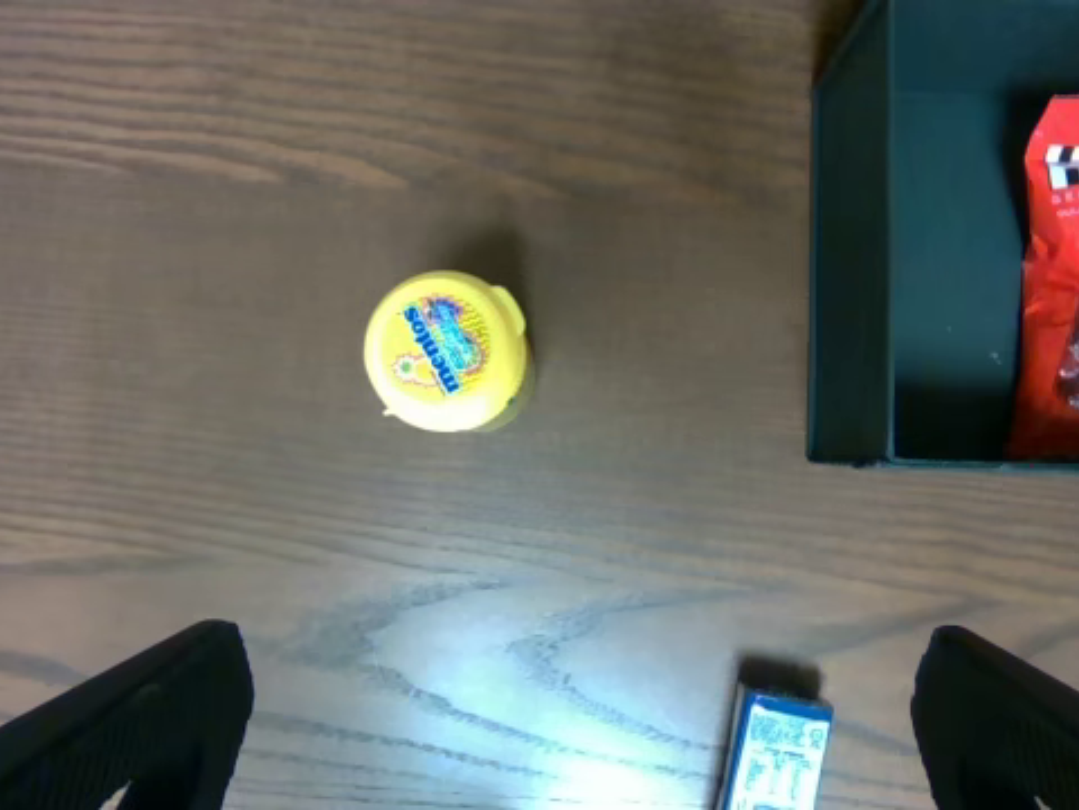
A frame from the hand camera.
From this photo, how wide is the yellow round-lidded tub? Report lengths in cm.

6

